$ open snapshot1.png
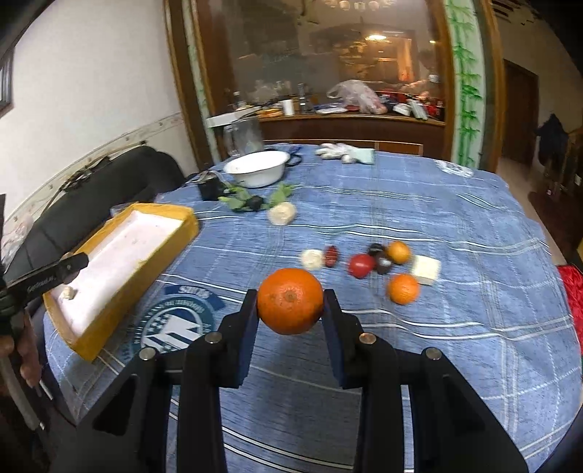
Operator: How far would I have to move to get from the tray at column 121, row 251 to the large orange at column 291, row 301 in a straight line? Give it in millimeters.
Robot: 430
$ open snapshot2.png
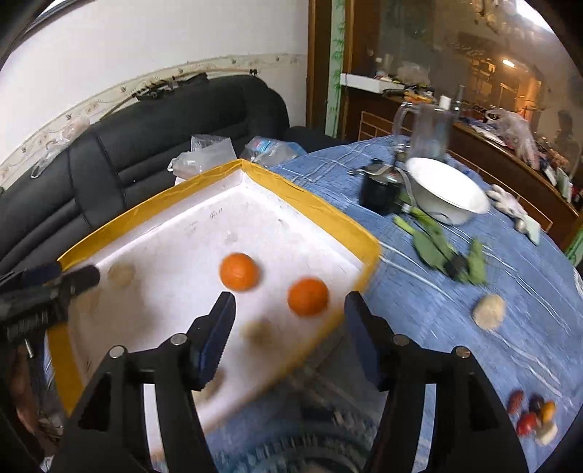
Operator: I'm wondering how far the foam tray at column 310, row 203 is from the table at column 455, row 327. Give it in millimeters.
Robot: 209
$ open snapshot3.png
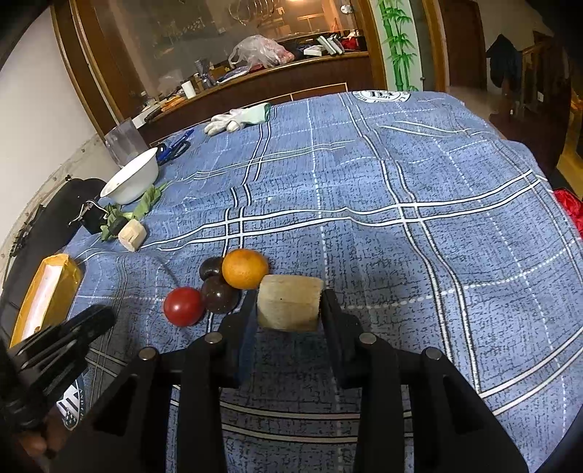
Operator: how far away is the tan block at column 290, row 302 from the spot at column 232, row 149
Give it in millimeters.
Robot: 320
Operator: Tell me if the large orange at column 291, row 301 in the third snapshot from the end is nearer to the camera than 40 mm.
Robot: Nope.
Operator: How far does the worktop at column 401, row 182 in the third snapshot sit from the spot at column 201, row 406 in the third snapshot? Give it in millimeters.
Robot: 214
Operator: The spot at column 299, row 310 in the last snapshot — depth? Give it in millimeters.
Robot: 102
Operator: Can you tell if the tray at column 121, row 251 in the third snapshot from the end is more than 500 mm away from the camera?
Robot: Nope.
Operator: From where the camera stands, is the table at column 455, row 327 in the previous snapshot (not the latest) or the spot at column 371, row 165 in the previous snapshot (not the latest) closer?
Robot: table at column 455, row 327 in the previous snapshot (not the latest)
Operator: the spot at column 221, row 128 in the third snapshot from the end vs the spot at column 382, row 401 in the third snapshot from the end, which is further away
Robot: spot at column 221, row 128 in the third snapshot from the end
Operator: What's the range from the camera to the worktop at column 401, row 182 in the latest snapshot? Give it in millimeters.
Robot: 185
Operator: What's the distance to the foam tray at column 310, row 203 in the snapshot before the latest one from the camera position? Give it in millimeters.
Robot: 246
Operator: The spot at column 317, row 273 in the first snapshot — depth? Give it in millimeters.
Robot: 273
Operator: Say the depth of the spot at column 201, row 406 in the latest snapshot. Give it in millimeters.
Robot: 45
